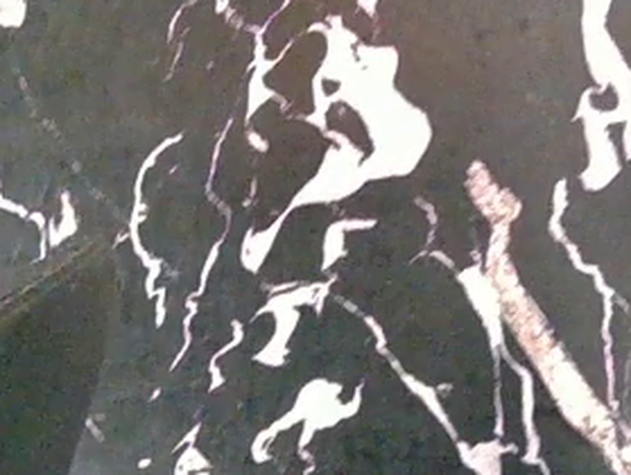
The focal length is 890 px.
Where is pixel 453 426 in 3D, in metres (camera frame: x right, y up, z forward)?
(0.027, -0.037, 0.176)

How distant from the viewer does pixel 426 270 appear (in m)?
0.183

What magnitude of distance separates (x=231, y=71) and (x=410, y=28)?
0.041 meters

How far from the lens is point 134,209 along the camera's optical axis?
190 mm

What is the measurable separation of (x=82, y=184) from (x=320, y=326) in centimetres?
5.9

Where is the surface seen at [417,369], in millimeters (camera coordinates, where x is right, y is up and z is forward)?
(21, -26, 179)

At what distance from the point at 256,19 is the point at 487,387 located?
9.4 centimetres

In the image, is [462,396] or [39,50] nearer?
[462,396]

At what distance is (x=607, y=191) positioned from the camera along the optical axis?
0.606ft

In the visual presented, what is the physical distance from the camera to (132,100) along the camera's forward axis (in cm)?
19.5

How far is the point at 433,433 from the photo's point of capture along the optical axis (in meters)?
0.176

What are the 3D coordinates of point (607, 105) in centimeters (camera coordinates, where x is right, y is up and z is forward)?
(6.4, 2.9, 18.9)

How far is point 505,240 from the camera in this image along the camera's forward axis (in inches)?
7.23

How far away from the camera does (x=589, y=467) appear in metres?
0.173

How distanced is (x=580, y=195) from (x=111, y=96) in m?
0.103

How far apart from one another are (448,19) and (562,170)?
0.043 m

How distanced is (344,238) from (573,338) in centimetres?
5.1

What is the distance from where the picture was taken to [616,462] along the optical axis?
0.173 m

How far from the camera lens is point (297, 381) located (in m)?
0.180
